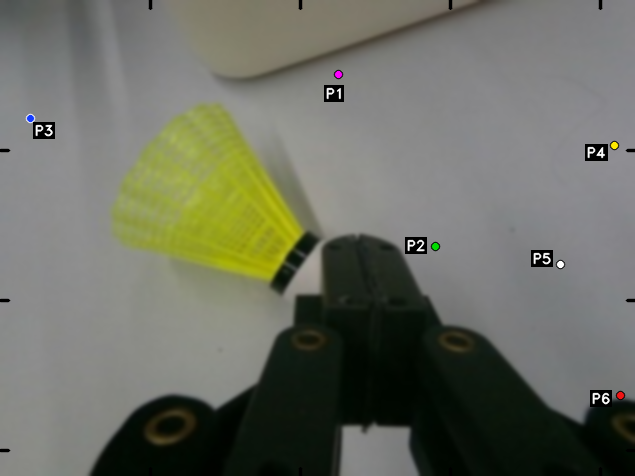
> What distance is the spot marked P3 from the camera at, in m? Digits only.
0.235
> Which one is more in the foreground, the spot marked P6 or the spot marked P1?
spot marked P6
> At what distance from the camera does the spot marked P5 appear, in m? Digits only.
0.166
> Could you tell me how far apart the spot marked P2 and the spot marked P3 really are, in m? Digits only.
0.227
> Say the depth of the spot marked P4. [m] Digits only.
0.187
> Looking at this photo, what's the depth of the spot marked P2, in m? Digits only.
0.175
